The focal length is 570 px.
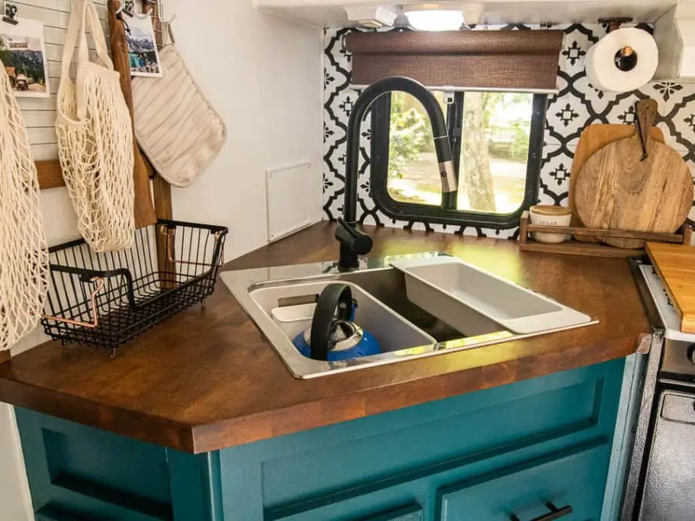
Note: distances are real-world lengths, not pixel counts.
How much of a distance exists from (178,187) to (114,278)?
0.27m

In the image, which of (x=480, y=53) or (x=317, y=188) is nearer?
(x=480, y=53)

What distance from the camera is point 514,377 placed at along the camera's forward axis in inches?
41.6

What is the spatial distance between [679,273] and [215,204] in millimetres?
1230

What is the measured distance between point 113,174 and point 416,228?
1.23 m

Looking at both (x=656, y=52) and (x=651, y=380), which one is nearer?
(x=651, y=380)

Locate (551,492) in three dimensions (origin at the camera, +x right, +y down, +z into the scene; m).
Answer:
(0.44, 0.51, 1.23)

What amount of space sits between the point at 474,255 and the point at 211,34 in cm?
99

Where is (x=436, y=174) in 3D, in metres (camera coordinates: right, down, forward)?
(0.32, -0.31, 2.05)

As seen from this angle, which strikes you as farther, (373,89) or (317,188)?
(317,188)

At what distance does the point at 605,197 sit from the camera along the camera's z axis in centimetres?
179

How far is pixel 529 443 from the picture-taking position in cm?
116

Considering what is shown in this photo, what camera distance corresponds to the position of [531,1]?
1444mm

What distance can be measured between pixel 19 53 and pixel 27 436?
0.68 metres

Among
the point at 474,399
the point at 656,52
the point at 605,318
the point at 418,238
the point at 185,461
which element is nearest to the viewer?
the point at 185,461

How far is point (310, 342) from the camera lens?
1.14 meters

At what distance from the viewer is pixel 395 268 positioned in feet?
5.24

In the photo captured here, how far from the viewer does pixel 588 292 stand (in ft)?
4.70

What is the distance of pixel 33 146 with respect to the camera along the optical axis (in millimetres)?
1049

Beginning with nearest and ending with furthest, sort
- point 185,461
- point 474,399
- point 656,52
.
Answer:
point 185,461, point 474,399, point 656,52

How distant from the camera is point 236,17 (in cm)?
155

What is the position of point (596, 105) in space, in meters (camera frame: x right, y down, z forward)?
(0.79, -0.49, 1.79)

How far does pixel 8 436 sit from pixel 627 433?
50.6 inches
